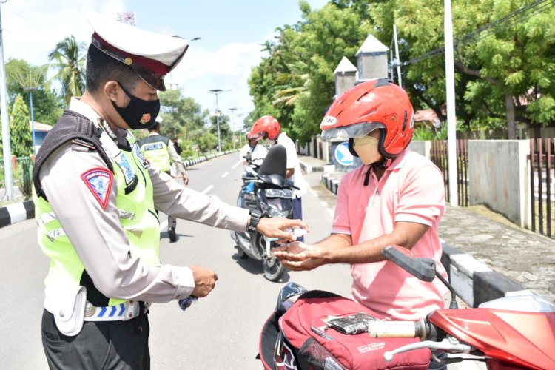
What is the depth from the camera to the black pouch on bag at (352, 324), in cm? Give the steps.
Edge pixels: (328, 326), (377, 318)
Real size across the view ≈ 15.1 cm
Size in pixels = √((377 − 328)² + (326 − 318)²) = 50 px
Focal length ≈ 520 px
Depth = focal length × real size / size in pixels = 520 × 15.1 / 50 = 157.0 cm
